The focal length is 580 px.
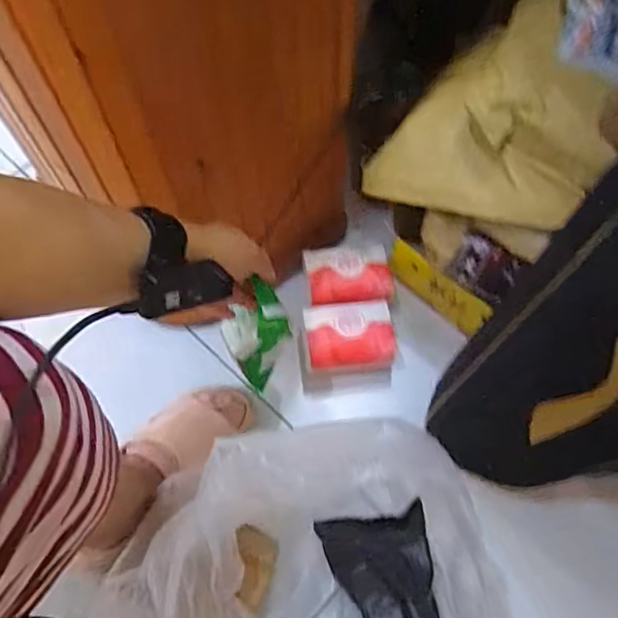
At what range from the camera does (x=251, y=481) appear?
52.5cm

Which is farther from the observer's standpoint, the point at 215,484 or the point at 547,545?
the point at 547,545

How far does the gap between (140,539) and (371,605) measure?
24.6cm

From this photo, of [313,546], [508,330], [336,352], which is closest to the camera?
[508,330]

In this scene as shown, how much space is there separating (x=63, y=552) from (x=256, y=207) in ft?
1.39

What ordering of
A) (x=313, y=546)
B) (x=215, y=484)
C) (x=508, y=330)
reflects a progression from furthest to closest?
(x=313, y=546)
(x=508, y=330)
(x=215, y=484)

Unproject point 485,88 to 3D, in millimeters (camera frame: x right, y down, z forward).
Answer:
(197, -246, 646)

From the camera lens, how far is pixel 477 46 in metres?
0.79

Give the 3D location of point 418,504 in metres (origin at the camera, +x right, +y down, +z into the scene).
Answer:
(0.130, 0.231, 0.684)

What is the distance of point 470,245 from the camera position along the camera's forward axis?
2.330ft

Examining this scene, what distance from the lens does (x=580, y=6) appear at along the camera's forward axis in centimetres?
63.3

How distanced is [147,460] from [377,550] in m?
0.28

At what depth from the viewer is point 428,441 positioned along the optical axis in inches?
23.82

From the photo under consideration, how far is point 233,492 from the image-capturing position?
523 millimetres

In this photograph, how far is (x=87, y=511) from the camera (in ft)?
1.52

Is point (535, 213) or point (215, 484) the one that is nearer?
point (215, 484)

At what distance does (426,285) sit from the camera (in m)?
0.83

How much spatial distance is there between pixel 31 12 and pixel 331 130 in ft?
1.14

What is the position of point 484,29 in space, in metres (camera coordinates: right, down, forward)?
(0.239, -0.380, 0.786)

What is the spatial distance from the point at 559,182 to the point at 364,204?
1.099ft

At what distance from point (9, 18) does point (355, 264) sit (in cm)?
50.5

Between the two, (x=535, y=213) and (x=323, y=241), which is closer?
(x=535, y=213)

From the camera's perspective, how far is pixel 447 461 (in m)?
0.60
